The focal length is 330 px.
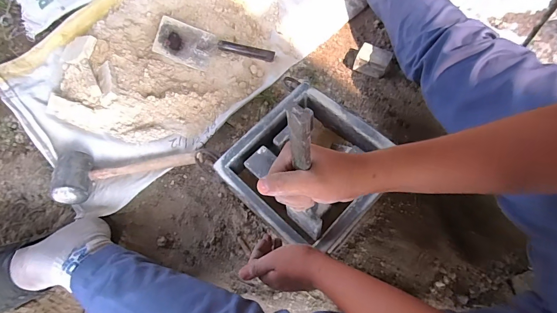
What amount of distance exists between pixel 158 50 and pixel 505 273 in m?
0.834

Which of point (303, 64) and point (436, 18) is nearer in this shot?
point (436, 18)

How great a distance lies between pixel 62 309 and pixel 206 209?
0.318 metres

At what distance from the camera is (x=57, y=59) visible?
81.5 cm

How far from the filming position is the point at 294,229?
1.752ft

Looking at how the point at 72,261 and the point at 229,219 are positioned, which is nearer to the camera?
the point at 72,261

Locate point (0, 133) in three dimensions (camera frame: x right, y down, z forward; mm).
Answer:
(-637, -53, 760)

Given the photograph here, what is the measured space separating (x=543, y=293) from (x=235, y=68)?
683mm

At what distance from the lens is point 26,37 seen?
88.4 centimetres

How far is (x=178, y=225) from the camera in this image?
26.63 inches

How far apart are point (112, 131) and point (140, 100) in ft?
0.303

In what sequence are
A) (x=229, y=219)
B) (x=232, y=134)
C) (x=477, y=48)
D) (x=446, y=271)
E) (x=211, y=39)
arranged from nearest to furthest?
(x=477, y=48)
(x=446, y=271)
(x=229, y=219)
(x=232, y=134)
(x=211, y=39)

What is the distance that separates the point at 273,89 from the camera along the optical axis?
0.781 m

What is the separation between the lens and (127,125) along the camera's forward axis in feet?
2.434

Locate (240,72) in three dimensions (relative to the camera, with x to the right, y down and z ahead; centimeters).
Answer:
(-9.0, -19.7, 78.0)

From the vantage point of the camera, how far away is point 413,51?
2.135 feet

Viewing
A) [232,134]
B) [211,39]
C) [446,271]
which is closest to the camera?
[446,271]

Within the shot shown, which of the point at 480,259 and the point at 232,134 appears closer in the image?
the point at 480,259

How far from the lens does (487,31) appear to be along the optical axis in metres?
0.555

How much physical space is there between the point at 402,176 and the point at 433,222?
33.3 cm

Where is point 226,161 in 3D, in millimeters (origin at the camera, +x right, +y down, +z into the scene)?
(-91, 10, 587)

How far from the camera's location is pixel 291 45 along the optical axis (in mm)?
818
